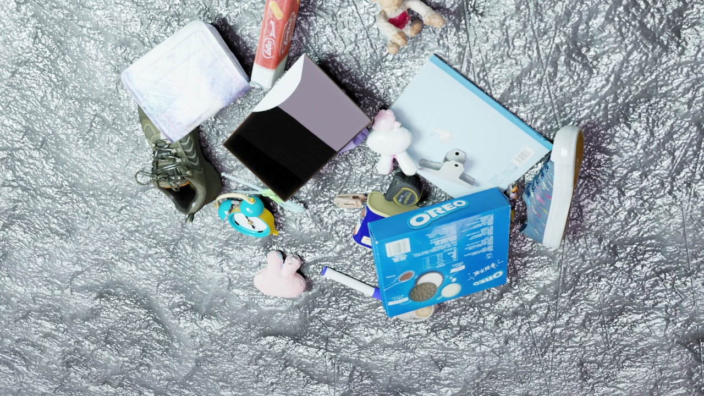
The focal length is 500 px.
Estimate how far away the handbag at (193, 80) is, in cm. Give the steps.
Edge pixels: (142, 110), (229, 49)
Actual span ≈ 16.4 cm
Span in pixels = √((229 - 142)² + (110 - 49)²) = 106 px
Distance from the camera = focal length × actual span / span in pixels = 500 × 16.4 / 106 = 77.4 cm
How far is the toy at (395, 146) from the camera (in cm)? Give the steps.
Edge pixels: (380, 110), (390, 173)
Actual span ≈ 10.4 cm
Span in pixels = √((390 - 380)² + (173 - 110)²) = 64 px
Distance from the camera = focal length × actual span / span in pixels = 500 × 10.4 / 64 = 81.2 cm
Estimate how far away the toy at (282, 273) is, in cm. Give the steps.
Edge pixels: (253, 281), (305, 281)
Actual span ≈ 10.9 cm
Span in pixels = 305 - 253 = 52 px
Distance from the camera = focal length × actual span / span in pixels = 500 × 10.9 / 52 = 104.8 cm
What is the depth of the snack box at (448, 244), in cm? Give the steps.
Edge pixels: (376, 270), (509, 232)
Actual span ≈ 24.6 cm
Span in pixels = √((509 - 376)² + (270 - 232)²) = 138 px
Distance from the camera = focal length × actual span / span in pixels = 500 × 24.6 / 138 = 89.1 cm
